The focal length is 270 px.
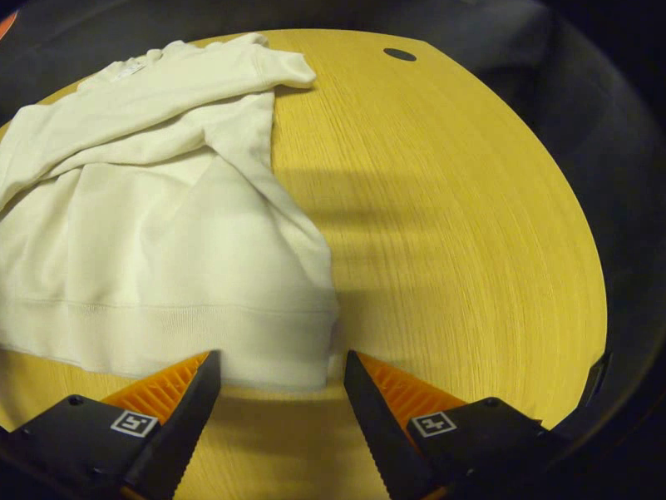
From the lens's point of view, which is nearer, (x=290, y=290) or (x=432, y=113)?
(x=290, y=290)

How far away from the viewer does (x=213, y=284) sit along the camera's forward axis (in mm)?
144

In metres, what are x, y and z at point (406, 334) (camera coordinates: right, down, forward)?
(0.049, 0.060, 0.159)

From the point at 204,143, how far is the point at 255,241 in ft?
0.379

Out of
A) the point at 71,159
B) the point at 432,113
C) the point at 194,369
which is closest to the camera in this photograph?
the point at 194,369

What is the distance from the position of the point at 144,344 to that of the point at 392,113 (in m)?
0.308

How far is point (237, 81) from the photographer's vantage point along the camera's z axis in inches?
7.91

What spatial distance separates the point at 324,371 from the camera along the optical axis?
14.2 cm

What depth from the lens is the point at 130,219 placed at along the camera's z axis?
6.10 inches

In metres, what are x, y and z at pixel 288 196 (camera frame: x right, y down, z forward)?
(-0.029, -0.040, 0.173)

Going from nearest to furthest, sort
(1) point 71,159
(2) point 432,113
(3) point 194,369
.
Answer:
(3) point 194,369
(1) point 71,159
(2) point 432,113

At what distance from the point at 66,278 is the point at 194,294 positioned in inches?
5.12

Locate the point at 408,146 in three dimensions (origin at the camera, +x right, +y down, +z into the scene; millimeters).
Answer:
(72, -103, 218)

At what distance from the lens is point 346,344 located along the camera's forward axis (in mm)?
152

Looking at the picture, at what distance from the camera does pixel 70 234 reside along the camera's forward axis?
130 millimetres

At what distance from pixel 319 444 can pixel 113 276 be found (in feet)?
0.621

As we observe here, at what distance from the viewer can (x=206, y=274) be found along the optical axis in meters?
0.145

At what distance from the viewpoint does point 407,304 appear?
16.6 cm

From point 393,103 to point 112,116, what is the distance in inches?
12.07

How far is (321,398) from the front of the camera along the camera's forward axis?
0.454ft

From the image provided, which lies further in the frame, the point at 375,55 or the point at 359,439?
the point at 375,55

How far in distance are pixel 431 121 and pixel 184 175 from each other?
0.811ft
